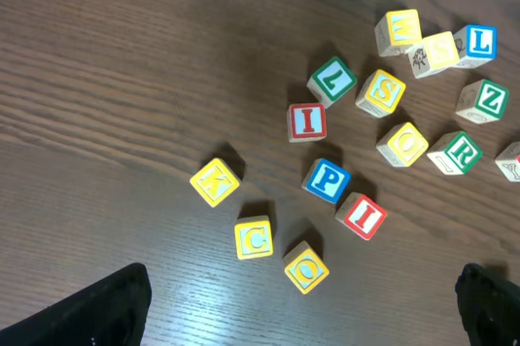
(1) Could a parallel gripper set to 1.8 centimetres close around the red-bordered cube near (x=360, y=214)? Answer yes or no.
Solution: no
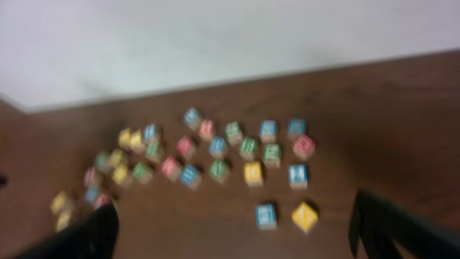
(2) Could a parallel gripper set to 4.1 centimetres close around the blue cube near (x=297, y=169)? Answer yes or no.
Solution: yes
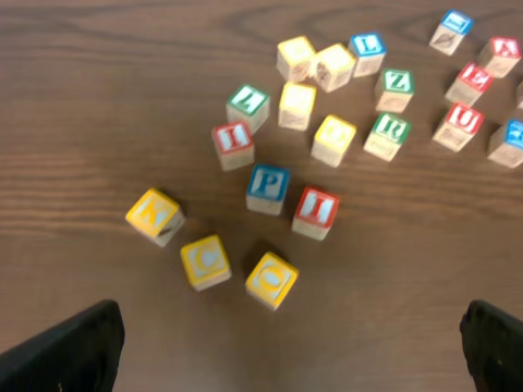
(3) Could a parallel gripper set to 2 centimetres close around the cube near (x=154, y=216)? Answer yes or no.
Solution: no
